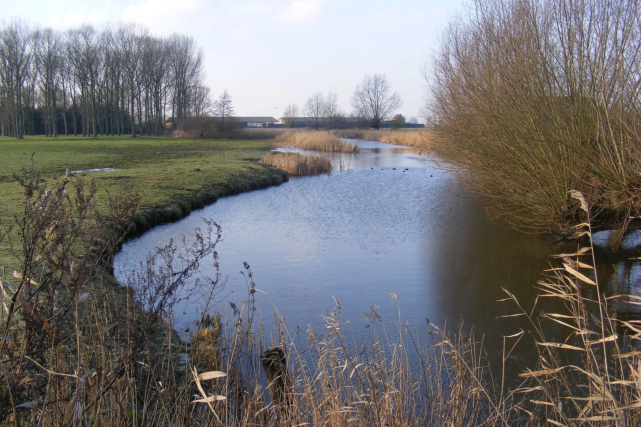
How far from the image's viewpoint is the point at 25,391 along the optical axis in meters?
2.32

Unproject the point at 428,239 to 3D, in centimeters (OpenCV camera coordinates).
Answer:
(199, 47, 945)

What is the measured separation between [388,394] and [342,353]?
131cm

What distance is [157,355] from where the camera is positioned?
3.87 metres

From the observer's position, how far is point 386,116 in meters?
69.6

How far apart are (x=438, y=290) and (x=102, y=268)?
4.33 m

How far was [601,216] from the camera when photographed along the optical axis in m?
8.40

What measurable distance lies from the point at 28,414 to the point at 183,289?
3.80 metres

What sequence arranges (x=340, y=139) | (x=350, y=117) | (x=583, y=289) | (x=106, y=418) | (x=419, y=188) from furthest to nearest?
(x=350, y=117) > (x=340, y=139) > (x=419, y=188) > (x=583, y=289) > (x=106, y=418)

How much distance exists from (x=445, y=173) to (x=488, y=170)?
908 cm

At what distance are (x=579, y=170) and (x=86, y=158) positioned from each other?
19.6m

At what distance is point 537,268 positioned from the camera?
7.59m

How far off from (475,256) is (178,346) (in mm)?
5572

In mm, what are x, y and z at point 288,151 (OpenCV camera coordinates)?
(-1851, -3593, 29750)

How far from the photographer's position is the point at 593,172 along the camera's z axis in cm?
770

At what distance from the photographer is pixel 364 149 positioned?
35906mm

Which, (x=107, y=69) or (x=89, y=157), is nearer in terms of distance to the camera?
(x=89, y=157)

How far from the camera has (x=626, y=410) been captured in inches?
100.0

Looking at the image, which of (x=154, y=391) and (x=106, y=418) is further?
(x=154, y=391)

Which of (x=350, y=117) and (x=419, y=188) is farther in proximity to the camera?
(x=350, y=117)

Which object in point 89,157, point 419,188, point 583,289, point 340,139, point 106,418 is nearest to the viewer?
point 106,418

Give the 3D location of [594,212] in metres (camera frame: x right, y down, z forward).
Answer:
(4.44, -0.02, 8.28)

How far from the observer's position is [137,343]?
2.83 m
